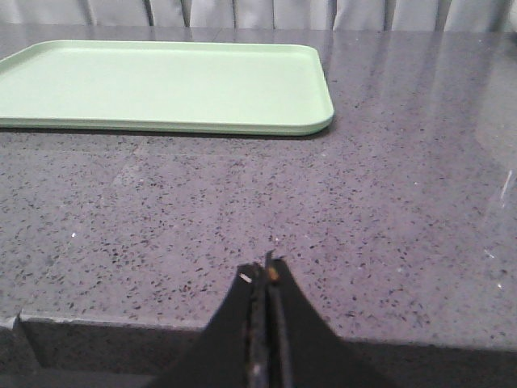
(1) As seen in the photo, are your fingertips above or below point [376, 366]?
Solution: Above.
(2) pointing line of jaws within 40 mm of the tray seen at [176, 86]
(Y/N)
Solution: N
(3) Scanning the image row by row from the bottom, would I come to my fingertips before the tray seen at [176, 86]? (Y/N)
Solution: Y.
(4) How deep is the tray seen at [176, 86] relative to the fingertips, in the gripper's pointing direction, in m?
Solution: Approximately 0.339 m.
